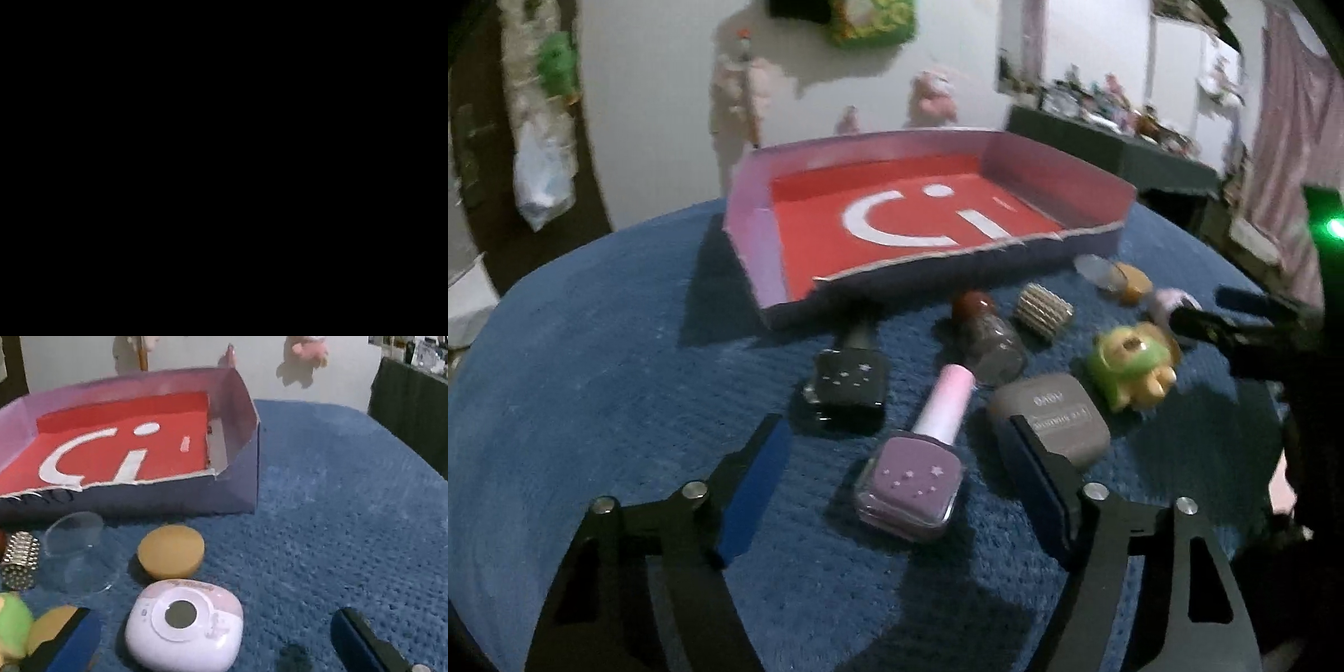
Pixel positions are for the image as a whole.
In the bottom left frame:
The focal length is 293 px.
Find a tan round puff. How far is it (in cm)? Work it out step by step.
Position in the image: (171, 553)
Edges: (137, 552), (204, 552)
Span in pixels = 204 - 137 = 67 px
Actual span: about 3.8 cm
Distance from the camera = focal length * actual span / span in pixels = 293 * 3.8 / 67 = 16.6 cm
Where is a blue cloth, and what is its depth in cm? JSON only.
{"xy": [357, 507], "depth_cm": 20.9}
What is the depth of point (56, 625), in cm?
11.9
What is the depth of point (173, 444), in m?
0.299
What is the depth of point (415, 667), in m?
0.063
